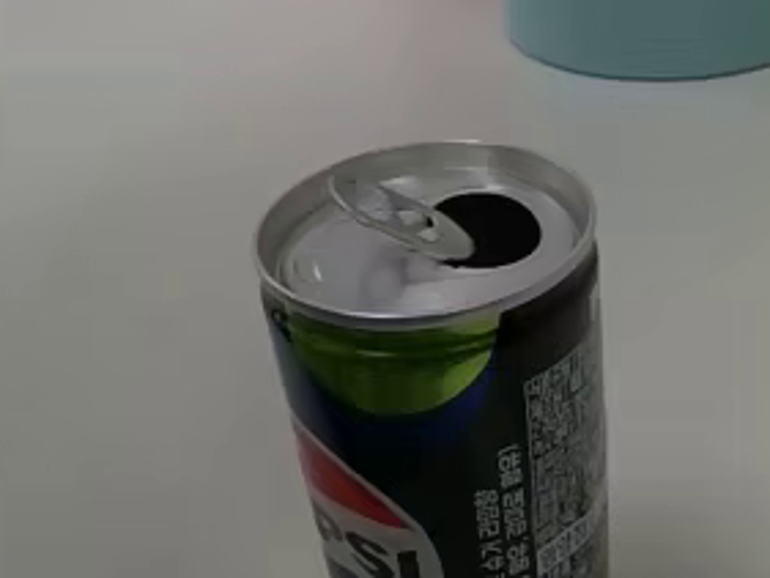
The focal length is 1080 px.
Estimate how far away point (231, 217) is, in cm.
38.1
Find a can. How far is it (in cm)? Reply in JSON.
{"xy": [437, 450], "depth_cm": 15.5}
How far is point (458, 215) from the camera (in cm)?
17.0
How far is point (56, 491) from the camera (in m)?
0.27
